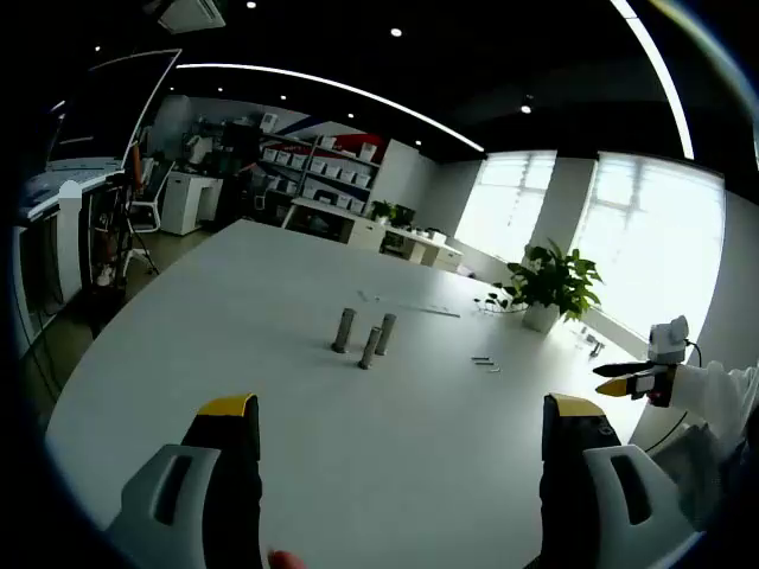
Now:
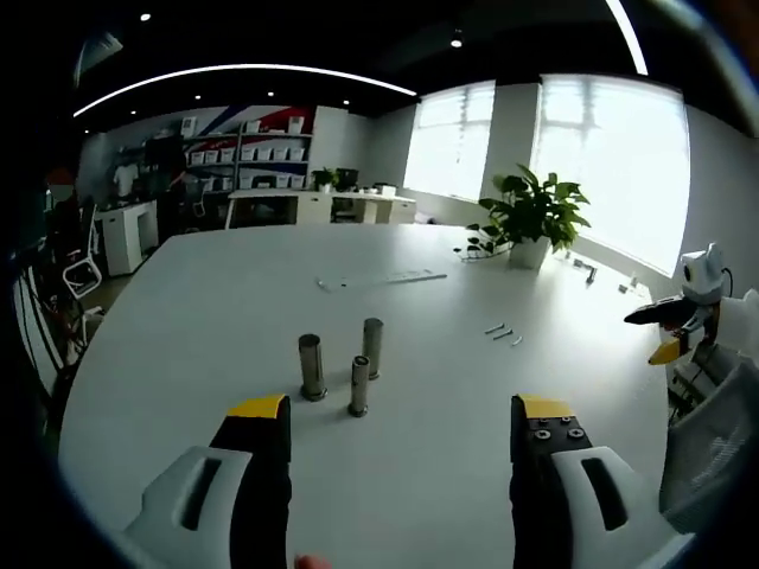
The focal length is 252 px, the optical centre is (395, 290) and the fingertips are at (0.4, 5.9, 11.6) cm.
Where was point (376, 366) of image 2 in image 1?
[383, 347]
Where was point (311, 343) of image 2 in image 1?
[349, 314]
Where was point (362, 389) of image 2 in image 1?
[370, 353]
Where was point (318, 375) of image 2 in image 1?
[347, 337]
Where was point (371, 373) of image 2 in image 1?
[379, 350]
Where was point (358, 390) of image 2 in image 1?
[368, 351]
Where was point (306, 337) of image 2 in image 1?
[348, 309]
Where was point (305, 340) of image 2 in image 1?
[347, 311]
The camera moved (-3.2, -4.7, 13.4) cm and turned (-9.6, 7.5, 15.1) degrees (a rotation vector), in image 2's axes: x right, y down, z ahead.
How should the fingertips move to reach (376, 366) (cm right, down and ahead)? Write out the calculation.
Same point in image 1: (383, 347)
Lens distortion: small
Corrected for the turn = (383, 347) rotated by (9.6, -7.5, -15.1) degrees = (360, 310)
Disparity in y = 310 - 366 = -56 px
Pixels from centre = 310 - 290 = 20 px
Depth = (focal length · move down - pixels from centre · move ahead) / disparity = (252 · (-4.7) - 20 · 13.4) / (-56) = (-1184.4 - 268) / (-56) = -1452.4 / (-56) = 25.9 cm
Right of the camera ≈ -2.1 cm
Down from the camera ≈ 8.2 cm
From the fingertips = (right, down, depth) - fingertips = (-2.1, 8.2, 25.9) - (0.4, 5.9, 11.6) = (-2.5, 2.3, 14.3) cm
Would closing now pinch that exact spot? no
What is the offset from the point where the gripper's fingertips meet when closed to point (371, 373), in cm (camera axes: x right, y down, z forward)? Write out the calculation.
Same point in image 1: (379, 350)
Lens distortion: small
Corrected for the turn = (379, 350) rotated by (9.6, -7.5, -15.1) degrees = (357, 314)
Disparity in y = 314 - 373 = -59 px
Pixels from centre = 314 - 290 = 24 px
Depth = (focal length · move down - pixels from centre · move ahead) / disparity = (252 · (-4.7) - 24 · 13.4) / (-59) = (-1184.4 - 321.6) / (-59) = -1506 / (-59) = 25.5 cm
Right of the camera ≈ -2.5 cm
Down from the camera ≈ 8.9 cm
From the fingertips = (right, down, depth) - fingertips = (-2.5, 8.9, 25.5) - (0.4, 5.9, 11.6) = (-2.9, 3.0, 13.9) cm
Would closing now pinch that exact spot? no
